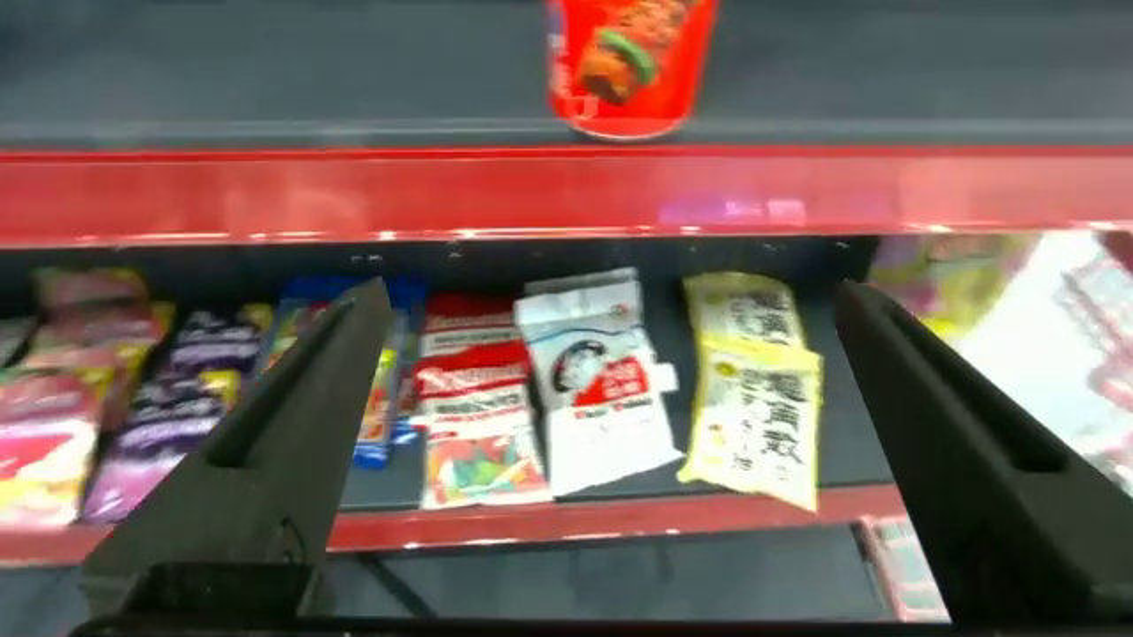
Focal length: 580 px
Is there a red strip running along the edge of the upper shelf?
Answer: Yes, a red strip runs along the edge of the upper shelf.
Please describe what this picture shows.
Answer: The picture shows a gripper with two dark fingers in front of a red-edged store shelf holding various colourful snack or candy packets.
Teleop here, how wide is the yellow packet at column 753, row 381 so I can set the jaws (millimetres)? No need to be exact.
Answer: 129 millimetres.
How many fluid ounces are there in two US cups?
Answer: 16 fluid ounces
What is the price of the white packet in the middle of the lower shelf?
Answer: The price of the white packet cannot be determined from the photo.
